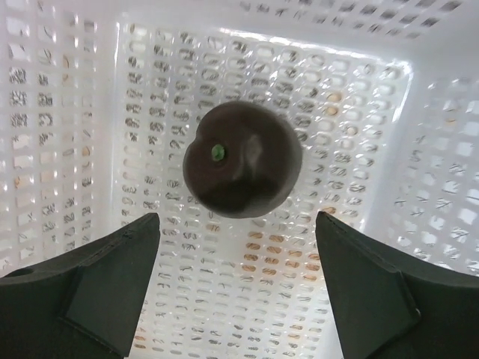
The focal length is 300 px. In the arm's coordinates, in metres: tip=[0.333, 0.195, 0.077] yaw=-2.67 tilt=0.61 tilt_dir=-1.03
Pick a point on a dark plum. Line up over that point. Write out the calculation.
Dark plum: at (241, 158)
Where the gripper would land: (237, 217)
Gap right in the picture ≈ 0.002 m
Gap up in the picture ≈ 0.032 m
Picture right, in the arm's axes = (cos(yaw), sin(yaw)) = (cos(-2.67), sin(-2.67)) = (-0.891, -0.454)
Picture up, in the arm's axes = (-sin(yaw), cos(yaw)) = (0.454, -0.891)
Move = gap right * picture right + gap up * picture up = 0.002 * (-0.891, -0.454) + 0.032 * (0.454, -0.891) = (0.013, -0.029) m
Target = tip + move = (0.333, 0.195) + (0.013, -0.029) = (0.346, 0.166) m
Distance to move = sqrt(0.013^2 + (-0.029)^2) = 0.032 m
Already lined up (within 0.02 m)? 0.032 >= 0.02, so no
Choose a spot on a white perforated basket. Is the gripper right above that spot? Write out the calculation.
White perforated basket: at (68, 134)
Where the gripper would land: (237, 217)
Gap right in the picture ≈ -0.101 m
Gap up in the picture ≈ 0.040 m
Picture right, in the arm's axes = (cos(yaw), sin(yaw)) = (cos(-2.67), sin(-2.67)) = (-0.891, -0.454)
Picture up, in the arm's axes = (-sin(yaw), cos(yaw)) = (0.454, -0.891)
Move = gap right * picture right + gap up * picture up = -0.101 * (-0.891, -0.454) + 0.040 * (0.454, -0.891) = (0.108, 0.010) m
Target = tip + move = (0.333, 0.195) + (0.108, 0.010) = (0.441, 0.205) m
Distance to move = sqrt(0.108^2 + 0.010^2) = 0.108 m
Lined up (within 0.02 m)? 0.108 >= 0.02, so no
